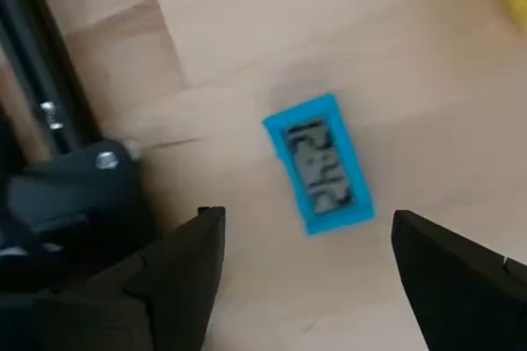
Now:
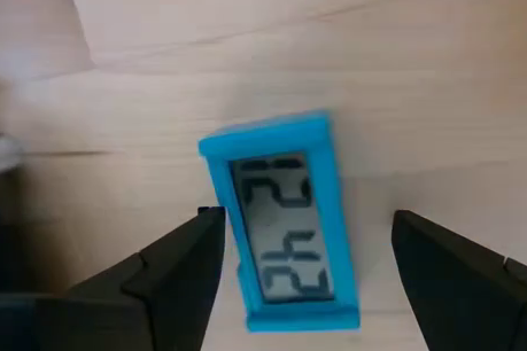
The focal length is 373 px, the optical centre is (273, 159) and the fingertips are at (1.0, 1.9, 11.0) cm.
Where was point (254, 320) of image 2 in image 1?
[310, 226]
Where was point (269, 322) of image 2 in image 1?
[320, 225]
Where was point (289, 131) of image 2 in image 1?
[314, 106]
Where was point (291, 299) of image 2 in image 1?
[330, 209]
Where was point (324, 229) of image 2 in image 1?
[343, 161]
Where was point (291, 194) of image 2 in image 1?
[320, 142]
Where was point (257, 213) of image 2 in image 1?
[302, 159]
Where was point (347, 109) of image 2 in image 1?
[345, 88]
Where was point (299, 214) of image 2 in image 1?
[327, 154]
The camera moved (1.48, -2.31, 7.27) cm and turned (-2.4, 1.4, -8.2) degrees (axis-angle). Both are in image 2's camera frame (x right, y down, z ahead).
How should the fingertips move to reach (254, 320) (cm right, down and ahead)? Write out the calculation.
Match in image 1: (310, 226)
Lens distortion: small
Without the rotation = (310, 226) rotated by (2.4, -1.4, 8.2) degrees = (292, 214)
Shift in y = 214 − 320 = -106 px
Pixels from centre = 214 − 159 = 55 px
Depth = (focal length × move down − pixels from centre × move ahead) ÷ shift = (373 × (-2.31) − 55 × 7.27) ÷ (-106) = (-861.63 − 399.85) ÷ (-106) = -1261.48 ÷ (-106) = 11.9 cm
Right of the camera = (x − centre x) × depth ÷ focal length = (254 − 273) × 11.9 ÷ 373 = -0.6 cm
Down from the camera = (y − centre y) × depth ÷ focal length = (320 − 159) × 11.9 ÷ 373 = 5.1 cm
Offset = (right, down, depth) − fingertips = (-0.6, 5.1, 11.9) − (1.0, 1.9, 11.0) = (-1.6, 3.2, 0.9) cm
Would the fingertips close on that exact spot? no
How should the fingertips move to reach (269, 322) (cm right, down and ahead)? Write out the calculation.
Match in image 1: (320, 225)
Lens distortion: small
Without the rotation = (320, 225) rotated by (2.4, -1.4, 8.2) degrees = (302, 214)
Shift in y = 214 − 322 = -108 px
Pixels from centre = 214 − 159 = 55 px
Depth = (focal length × move down − pixels from centre × move ahead) ÷ shift = (373 × (-2.31) − 55 × 7.27) ÷ (-108) = (-861.63 − 399.85) ÷ (-108) = -1261.48 ÷ (-108) = 11.7 cm
Right of the camera = (x − centre x) × depth ÷ focal length = (269 − 273) × 11.7 ÷ 373 = -0.1 cm
Down from the camera = (y − centre y) × depth ÷ focal length = (322 − 159) × 11.7 ÷ 373 = 5.1 cm
Offset = (right, down, depth) − fingertips = (-0.1, 5.1, 11.7) − (1.0, 1.9, 11.0) = (-1.1, 3.2, 0.7) cm
Would the fingertips close on that exact spot? no
